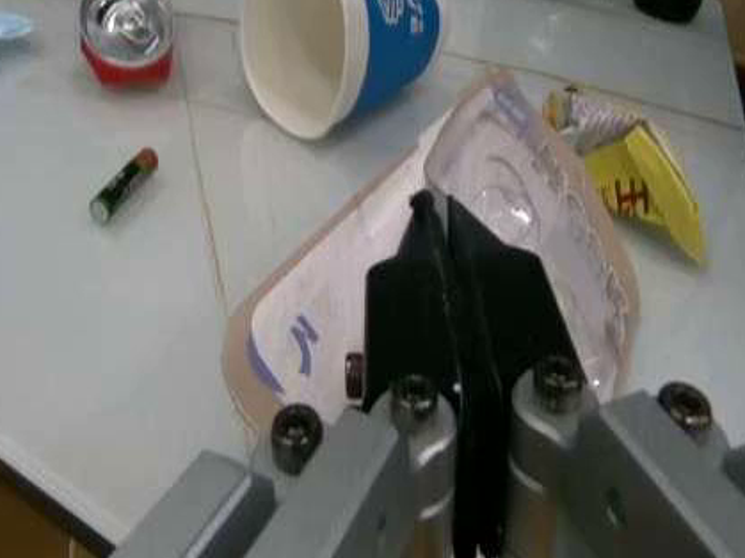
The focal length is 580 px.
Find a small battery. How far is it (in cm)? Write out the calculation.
Position in the image: (123, 183)
Endpoints: (92, 218), (154, 150)
Apparent size = √((154 - 92)² + (218 - 150)²) = 92 px
Actual size ≈ 4.1 cm
Distance from the camera = focal length · actual size / apparent size = 580 · 4.1 / 92 = 25.8 cm
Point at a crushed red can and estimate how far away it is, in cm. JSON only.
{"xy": [121, 2], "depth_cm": 34.8}
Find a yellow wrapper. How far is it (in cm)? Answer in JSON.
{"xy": [639, 169], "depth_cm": 29.3}
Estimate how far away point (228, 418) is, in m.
0.20
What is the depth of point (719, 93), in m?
0.47
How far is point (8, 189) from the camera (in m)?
0.27
